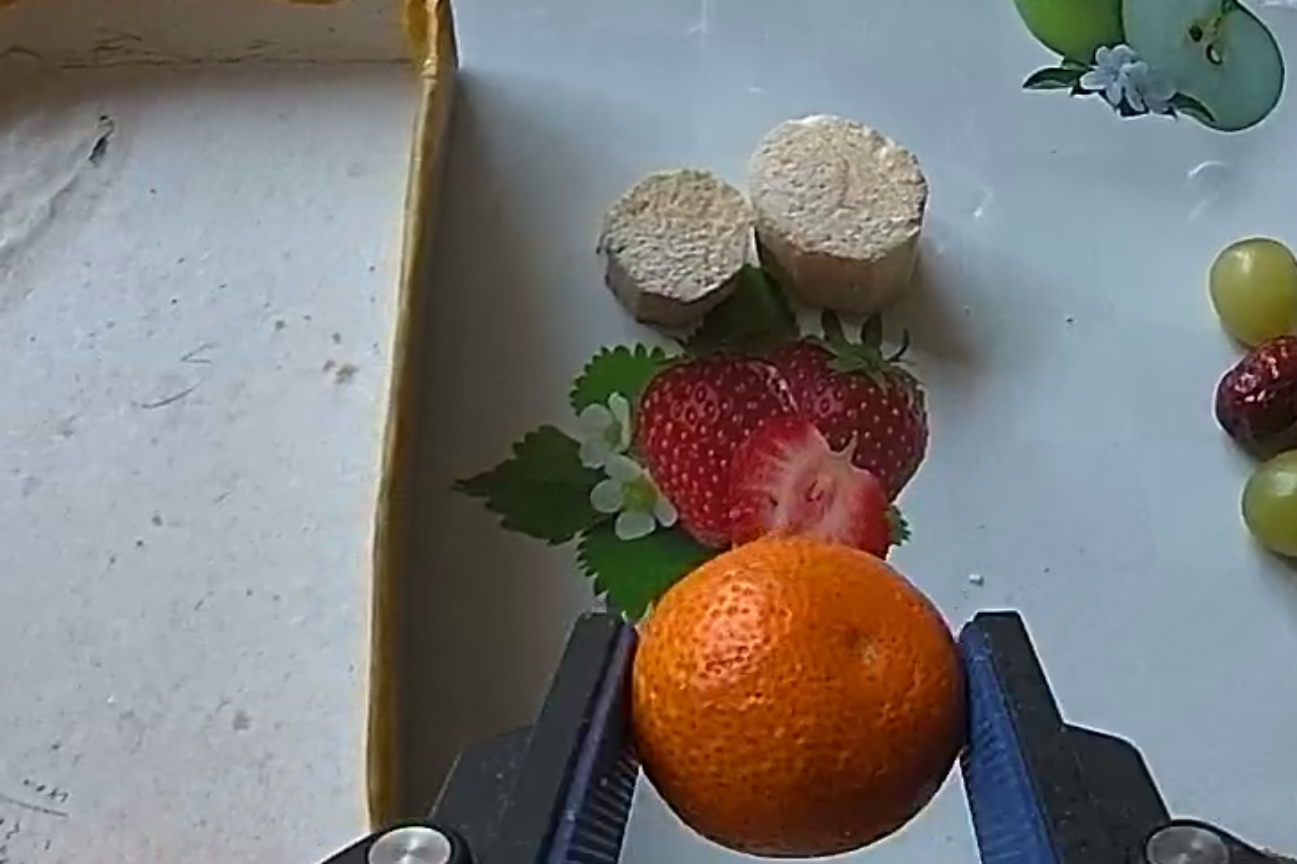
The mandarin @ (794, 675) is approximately 3 cm in width.
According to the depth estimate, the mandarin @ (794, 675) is 10 cm from the camera.
